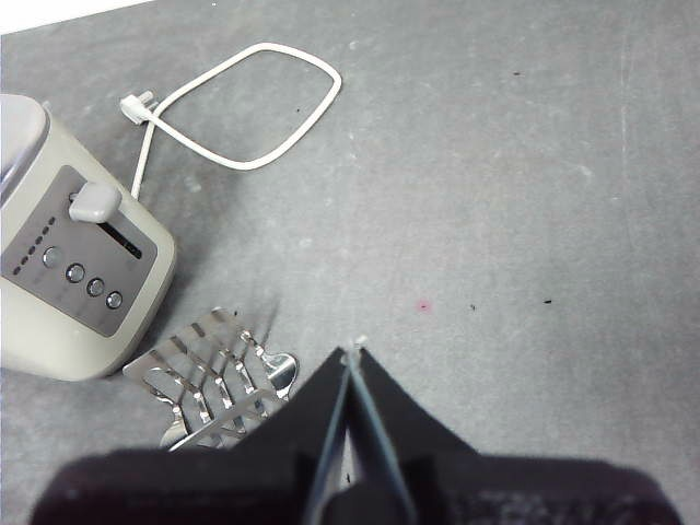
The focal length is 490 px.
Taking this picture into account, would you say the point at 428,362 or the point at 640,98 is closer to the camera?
the point at 428,362

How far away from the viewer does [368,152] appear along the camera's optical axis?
473 millimetres

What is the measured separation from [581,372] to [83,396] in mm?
385

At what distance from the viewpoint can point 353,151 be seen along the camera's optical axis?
479 mm

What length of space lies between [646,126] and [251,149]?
0.367m

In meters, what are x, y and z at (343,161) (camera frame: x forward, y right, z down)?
(0.475, -0.014, -0.096)

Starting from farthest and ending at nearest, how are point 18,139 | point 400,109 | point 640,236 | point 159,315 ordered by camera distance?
point 400,109
point 159,315
point 640,236
point 18,139

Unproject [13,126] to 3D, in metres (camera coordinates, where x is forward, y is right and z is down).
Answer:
(0.310, -0.217, -0.085)

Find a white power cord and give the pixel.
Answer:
(243,165)

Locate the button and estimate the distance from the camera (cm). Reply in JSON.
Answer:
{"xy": [76, 273], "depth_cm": 33.5}

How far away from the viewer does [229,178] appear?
1.642 ft

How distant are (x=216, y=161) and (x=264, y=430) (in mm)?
464

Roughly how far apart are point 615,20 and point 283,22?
377mm

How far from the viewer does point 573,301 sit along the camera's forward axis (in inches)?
13.81

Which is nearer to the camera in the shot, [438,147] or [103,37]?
[438,147]

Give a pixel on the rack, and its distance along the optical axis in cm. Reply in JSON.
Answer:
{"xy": [213, 377], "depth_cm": 38.4}

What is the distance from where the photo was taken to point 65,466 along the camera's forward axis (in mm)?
382

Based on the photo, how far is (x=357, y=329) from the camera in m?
0.381

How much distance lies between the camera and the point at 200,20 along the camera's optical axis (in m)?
0.671

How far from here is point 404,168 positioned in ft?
1.483
